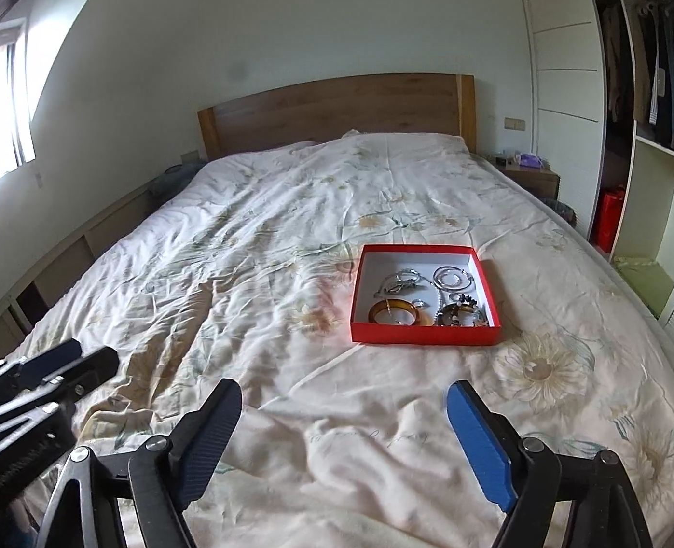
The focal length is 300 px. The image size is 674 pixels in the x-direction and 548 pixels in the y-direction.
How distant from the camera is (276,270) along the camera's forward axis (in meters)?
0.597

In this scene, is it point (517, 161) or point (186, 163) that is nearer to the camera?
point (517, 161)

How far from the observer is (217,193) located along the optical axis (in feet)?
4.231

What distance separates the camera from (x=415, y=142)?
1423mm

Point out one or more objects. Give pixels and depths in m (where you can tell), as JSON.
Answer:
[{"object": "silver chain bracelet", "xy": [400, 283]}, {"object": "amber bangle", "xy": [398, 312]}, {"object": "shallow red box", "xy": [424, 334], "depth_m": 0.372}]

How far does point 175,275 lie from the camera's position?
2.058ft

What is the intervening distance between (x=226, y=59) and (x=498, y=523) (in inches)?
94.56

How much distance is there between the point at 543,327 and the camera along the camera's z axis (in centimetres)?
35.7

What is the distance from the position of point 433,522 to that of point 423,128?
78.54 inches

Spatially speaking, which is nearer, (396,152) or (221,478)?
(221,478)

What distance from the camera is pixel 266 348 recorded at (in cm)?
42.0

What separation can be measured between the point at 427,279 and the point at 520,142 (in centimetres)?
196.1

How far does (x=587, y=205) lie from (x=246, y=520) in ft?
6.268

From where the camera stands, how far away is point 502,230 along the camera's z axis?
2.010 ft

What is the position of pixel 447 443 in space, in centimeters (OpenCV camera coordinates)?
(11.5, 17.3, 25.5)

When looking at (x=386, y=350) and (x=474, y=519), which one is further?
(x=386, y=350)

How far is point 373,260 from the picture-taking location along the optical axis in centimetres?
54.9

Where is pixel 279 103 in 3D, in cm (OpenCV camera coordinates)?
(-38.7, -114.7, 172.8)
